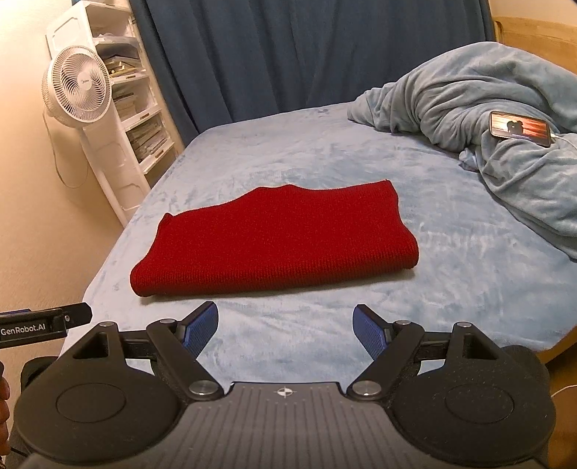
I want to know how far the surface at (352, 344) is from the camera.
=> 33.5 centimetres.
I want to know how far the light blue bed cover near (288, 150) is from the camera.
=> 97.0 centimetres.
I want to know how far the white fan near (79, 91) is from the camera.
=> 67.6 centimetres.
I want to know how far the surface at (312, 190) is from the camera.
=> 62.7 centimetres.
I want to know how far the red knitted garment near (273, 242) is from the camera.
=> 48.6 centimetres.
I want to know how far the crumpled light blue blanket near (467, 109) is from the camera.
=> 57.5 centimetres.
